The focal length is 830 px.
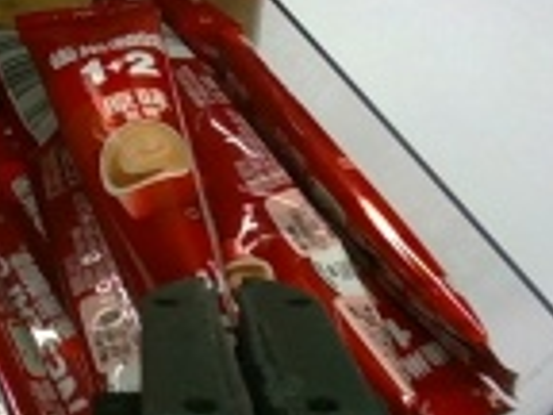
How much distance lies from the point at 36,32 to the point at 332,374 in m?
0.121

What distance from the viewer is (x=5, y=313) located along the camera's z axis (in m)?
0.152

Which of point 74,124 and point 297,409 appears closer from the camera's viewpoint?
point 297,409

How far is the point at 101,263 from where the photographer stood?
16.2cm

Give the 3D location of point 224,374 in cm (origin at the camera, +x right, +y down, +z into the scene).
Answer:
(-0.5, 1.7, 8.5)

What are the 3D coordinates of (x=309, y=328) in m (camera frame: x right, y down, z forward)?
(0.003, 0.014, 0.095)

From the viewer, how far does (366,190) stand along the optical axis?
17.5 centimetres

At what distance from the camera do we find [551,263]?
262 mm

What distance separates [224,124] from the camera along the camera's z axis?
0.613ft

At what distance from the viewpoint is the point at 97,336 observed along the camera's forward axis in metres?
0.153

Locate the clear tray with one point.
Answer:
(528, 332)

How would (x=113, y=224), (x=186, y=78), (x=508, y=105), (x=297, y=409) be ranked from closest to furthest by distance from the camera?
(x=297, y=409) < (x=113, y=224) < (x=186, y=78) < (x=508, y=105)

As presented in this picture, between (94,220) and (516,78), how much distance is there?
21.5 centimetres

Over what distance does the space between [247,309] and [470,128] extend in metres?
0.219

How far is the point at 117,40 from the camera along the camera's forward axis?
17.3 centimetres

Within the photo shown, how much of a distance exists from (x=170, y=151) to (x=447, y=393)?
7.0cm

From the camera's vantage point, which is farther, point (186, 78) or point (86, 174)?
point (186, 78)

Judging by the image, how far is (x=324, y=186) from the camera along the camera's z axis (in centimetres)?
17.9
